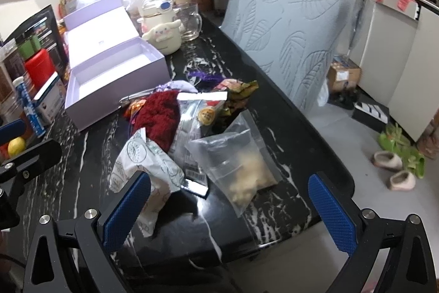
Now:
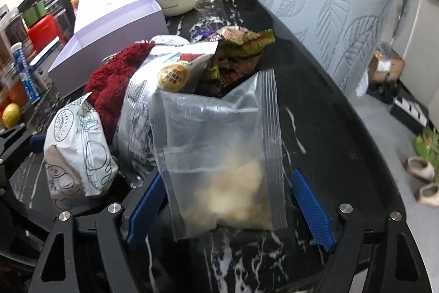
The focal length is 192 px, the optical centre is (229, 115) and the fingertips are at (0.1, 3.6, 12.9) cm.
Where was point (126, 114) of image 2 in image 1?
[181, 141]
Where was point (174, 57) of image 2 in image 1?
[202, 103]
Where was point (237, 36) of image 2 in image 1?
[236, 87]
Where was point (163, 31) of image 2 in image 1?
[165, 73]
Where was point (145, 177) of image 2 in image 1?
[195, 177]
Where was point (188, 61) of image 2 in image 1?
[213, 105]
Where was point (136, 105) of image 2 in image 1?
[188, 134]
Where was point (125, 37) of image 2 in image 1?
[135, 79]
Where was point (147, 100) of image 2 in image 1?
[196, 131]
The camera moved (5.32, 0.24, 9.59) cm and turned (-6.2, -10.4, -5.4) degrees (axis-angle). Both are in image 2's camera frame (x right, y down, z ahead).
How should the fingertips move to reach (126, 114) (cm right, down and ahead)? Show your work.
In image 1: (181, 141)
Lens distortion: too large to triangulate
Depth ≈ 11.6 cm
Right of the camera ≈ -7.0 cm
Down from the camera ≈ 0.0 cm
From the fingertips = (right, down, depth) - fingertips = (-7.0, 0.0, 11.6) - (0.1, 3.6, 12.9) = (-7.1, -3.6, -1.3) cm
Between the fingers? no
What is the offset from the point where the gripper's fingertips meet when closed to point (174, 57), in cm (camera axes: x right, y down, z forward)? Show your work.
In image 1: (202, 103)
Lens distortion: small
Corrected for the turn = (202, 103) rotated by (6.2, 10.4, 5.4) degrees = (239, 81)
Shift in x = 239 - 174 = 65 px
Pixels from centre = 239 - 229 = 10 px
Depth = (focal length * move right - pixels from centre * move ahead) / shift = (192 * 5.32 - 10 * 9.59) / 65 = (1021.44 - 95.9) / 65 = 925.54 / 65 = 14.2 cm
Right of the camera ≈ -4.3 cm
Down from the camera ≈ -4.6 cm
From the fingertips = (right, down, depth) - fingertips = (-4.3, -4.6, 14.2) - (0.1, 3.6, 12.9) = (-4.4, -8.2, 1.3) cm
Between the fingers? no
